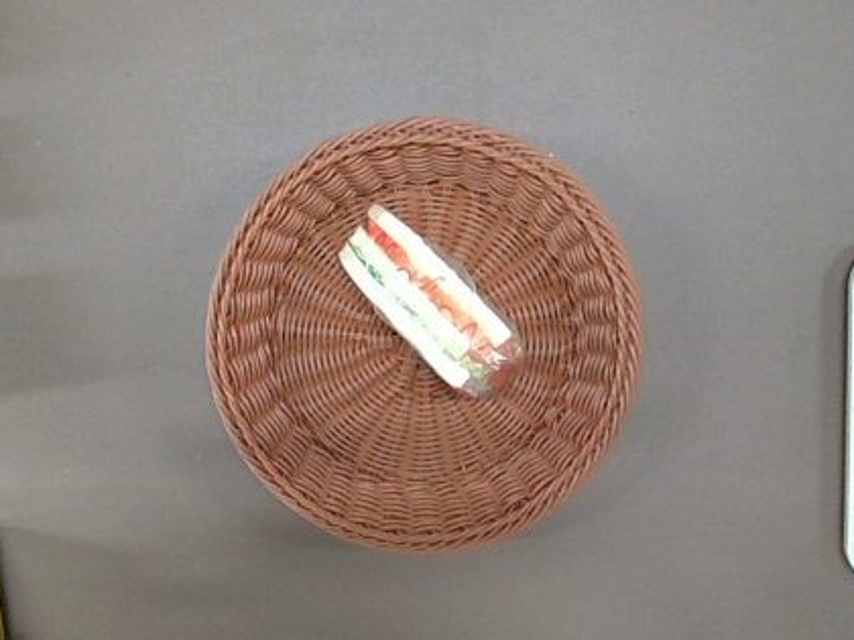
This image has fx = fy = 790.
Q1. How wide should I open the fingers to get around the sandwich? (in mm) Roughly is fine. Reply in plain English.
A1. Looks like 52 millimeters.

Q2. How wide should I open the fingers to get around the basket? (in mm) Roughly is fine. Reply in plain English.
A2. Looks like 292 millimeters.

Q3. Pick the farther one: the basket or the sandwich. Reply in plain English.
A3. I'd go with the basket.

